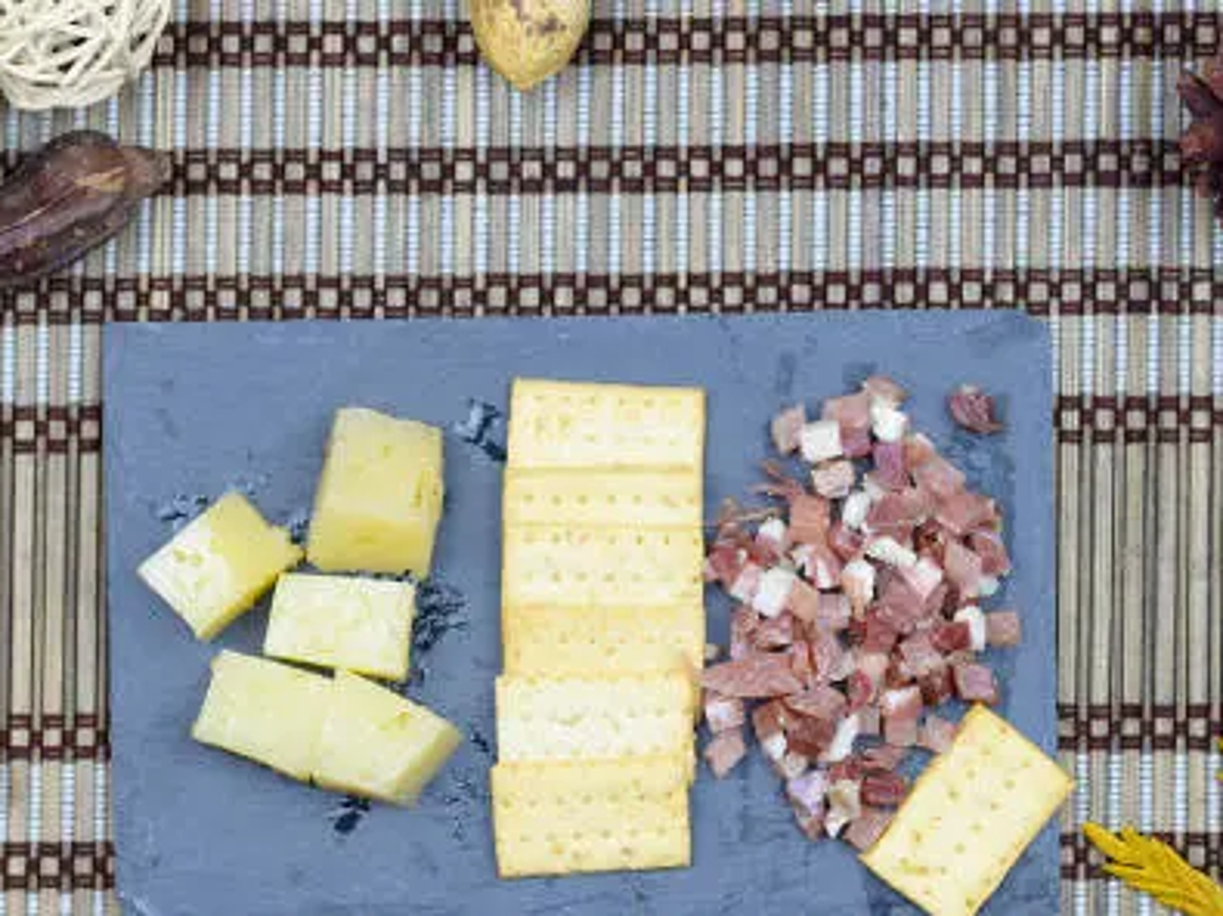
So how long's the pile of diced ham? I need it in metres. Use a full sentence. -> Based on the photo, the length of the pile of diced ham is estimated at 0.145 m.
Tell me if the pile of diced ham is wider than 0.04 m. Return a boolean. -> True
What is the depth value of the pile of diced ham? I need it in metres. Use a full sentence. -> The pile of diced ham sits 0.941 m from the camera.
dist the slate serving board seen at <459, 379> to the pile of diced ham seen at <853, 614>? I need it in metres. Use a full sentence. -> Between the slate serving board seen at <459, 379> and the pile of diced ham seen at <853, 614>, the distance is 0.146 m.
